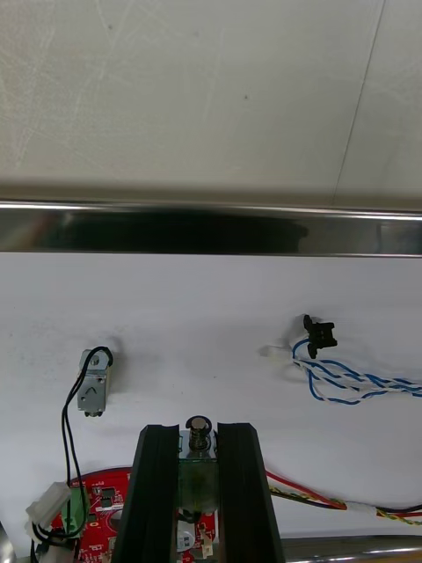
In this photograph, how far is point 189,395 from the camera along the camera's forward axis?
0.471ft

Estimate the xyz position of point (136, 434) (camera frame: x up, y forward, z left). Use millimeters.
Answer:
(-72, 153, 29)

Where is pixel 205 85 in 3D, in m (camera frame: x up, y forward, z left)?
(0.049, 0.090, -0.001)

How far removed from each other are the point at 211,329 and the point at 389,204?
7.3 centimetres

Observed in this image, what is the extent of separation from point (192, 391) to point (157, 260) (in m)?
0.062

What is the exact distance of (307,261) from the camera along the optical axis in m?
0.117

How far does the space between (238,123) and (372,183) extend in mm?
46

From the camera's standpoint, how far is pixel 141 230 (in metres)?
0.082

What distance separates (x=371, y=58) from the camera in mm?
90

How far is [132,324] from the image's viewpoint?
0.404ft

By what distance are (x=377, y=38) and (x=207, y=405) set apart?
0.139 m

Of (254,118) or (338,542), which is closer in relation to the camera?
(254,118)

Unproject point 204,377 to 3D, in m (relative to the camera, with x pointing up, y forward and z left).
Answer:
(-0.042, 0.140, -0.001)

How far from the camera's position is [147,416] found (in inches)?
5.82

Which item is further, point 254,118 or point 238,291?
point 238,291

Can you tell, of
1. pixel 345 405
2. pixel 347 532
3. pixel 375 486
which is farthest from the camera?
pixel 347 532

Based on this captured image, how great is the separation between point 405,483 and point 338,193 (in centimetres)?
18.7

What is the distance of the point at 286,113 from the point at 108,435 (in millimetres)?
145

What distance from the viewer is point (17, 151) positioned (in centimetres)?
9.4

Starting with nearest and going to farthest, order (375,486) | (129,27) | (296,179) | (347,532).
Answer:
(129,27)
(296,179)
(375,486)
(347,532)

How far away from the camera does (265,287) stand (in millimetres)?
121

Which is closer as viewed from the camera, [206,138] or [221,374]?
[206,138]

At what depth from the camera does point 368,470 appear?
0.186m
